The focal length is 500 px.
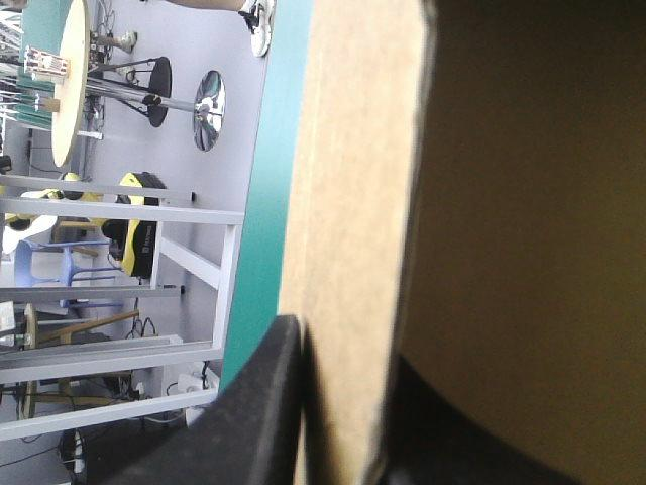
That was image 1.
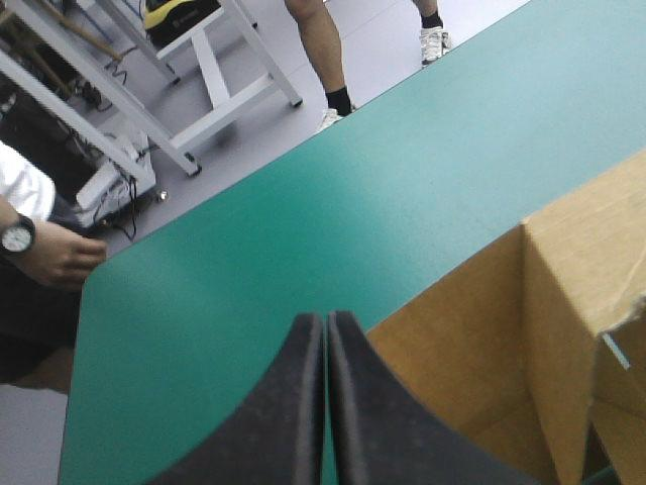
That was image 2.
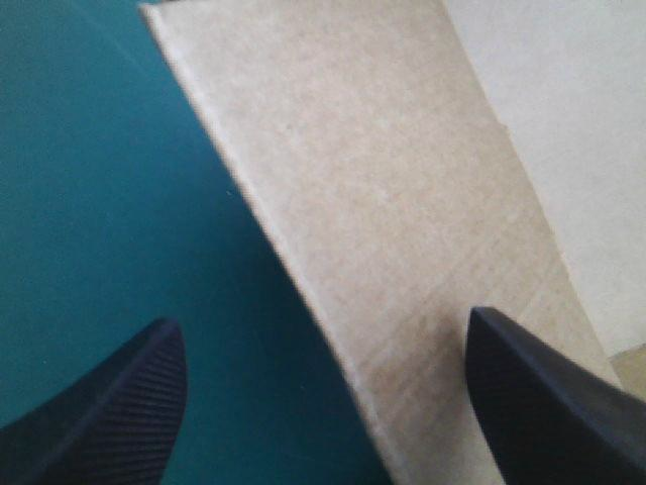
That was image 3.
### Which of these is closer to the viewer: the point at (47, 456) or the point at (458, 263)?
The closer one is the point at (47, 456).

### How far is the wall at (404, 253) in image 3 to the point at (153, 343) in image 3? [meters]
roughly 0.06 m

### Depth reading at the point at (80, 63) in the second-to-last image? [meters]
Close to 2.11 m.

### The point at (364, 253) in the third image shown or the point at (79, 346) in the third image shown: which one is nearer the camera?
The point at (364, 253) in the third image shown is nearer the lens.

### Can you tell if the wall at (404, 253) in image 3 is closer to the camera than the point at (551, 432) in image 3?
no

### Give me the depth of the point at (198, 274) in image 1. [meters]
Estimated at 2.97 m.

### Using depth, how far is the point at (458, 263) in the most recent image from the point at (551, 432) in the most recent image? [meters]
Best guess: 0.06 m.

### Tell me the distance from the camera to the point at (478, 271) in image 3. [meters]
About 0.15 m from the camera.

